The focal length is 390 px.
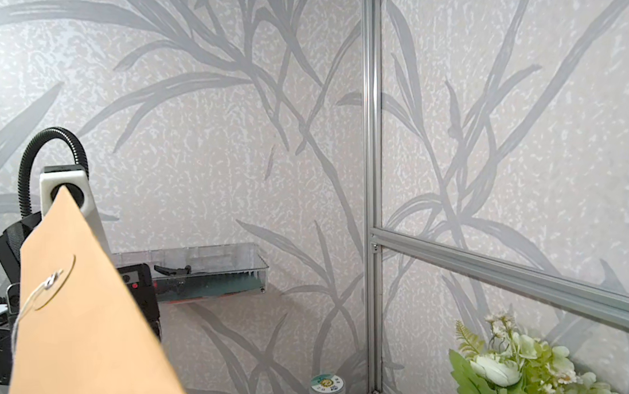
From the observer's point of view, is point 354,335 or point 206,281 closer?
point 206,281

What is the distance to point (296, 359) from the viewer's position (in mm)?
929

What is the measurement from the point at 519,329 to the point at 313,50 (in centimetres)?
66.2

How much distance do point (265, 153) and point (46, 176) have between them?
0.603 m

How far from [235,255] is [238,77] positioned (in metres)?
0.350

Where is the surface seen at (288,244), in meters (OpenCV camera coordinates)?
(-0.063, 0.110, 0.906)

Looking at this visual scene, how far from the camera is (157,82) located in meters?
0.776

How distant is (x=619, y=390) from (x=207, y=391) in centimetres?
76.0

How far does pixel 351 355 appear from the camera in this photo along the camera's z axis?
0.991 metres

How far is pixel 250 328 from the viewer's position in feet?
2.886

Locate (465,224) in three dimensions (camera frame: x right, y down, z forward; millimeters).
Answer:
(276, 52, 720)

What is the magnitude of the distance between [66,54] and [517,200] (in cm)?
80.7

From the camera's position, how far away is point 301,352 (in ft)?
3.063

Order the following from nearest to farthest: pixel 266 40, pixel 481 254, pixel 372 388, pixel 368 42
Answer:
pixel 481 254 < pixel 266 40 < pixel 368 42 < pixel 372 388

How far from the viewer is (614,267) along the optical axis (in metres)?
0.497

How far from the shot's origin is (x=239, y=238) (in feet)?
2.816

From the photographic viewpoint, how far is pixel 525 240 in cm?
60.9

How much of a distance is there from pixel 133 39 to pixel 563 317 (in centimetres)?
84.9

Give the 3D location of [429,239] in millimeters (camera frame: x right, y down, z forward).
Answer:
(237, 87, 810)

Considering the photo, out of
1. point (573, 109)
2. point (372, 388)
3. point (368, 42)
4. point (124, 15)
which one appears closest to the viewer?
point (573, 109)

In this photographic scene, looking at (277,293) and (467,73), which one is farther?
(277,293)

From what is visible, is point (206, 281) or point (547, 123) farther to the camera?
point (206, 281)

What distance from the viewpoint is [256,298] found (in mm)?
881
